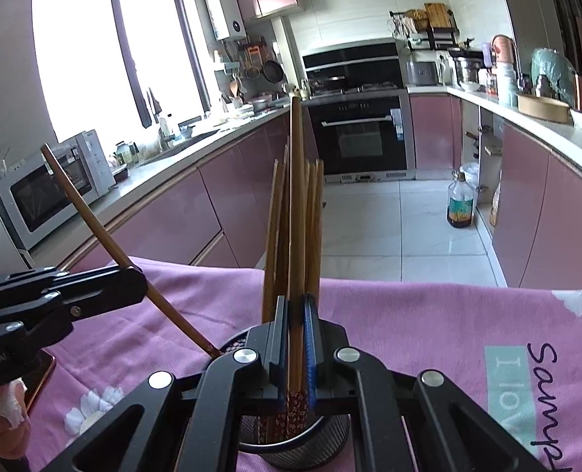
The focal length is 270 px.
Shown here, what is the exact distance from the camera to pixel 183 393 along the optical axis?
6.5 cm

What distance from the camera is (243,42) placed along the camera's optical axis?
2096 millimetres

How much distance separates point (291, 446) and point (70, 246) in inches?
28.42

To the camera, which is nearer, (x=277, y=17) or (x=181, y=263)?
(x=181, y=263)

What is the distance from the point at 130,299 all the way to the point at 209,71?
2310 mm

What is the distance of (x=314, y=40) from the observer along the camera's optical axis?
2.088 meters

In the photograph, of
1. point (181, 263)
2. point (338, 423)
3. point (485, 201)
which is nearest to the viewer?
point (338, 423)

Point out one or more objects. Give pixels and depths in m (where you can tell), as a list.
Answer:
- holder (314, 444)
- slanted chopstick (114, 249): 0.109 m

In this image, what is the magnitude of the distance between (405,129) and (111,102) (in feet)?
6.734

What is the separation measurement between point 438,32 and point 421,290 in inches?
102.37

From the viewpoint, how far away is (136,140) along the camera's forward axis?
1.272m

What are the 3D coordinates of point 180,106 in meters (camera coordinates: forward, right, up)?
(1.784, -0.841, 0.986)

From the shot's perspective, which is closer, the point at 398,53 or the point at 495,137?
the point at 495,137

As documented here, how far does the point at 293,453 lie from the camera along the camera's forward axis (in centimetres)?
12.1

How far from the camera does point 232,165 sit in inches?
48.90

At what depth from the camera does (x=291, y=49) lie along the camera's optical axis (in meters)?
2.169

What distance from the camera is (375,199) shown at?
194.5cm

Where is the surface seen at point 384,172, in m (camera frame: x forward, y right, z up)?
(2.123, 0.774, 0.531)
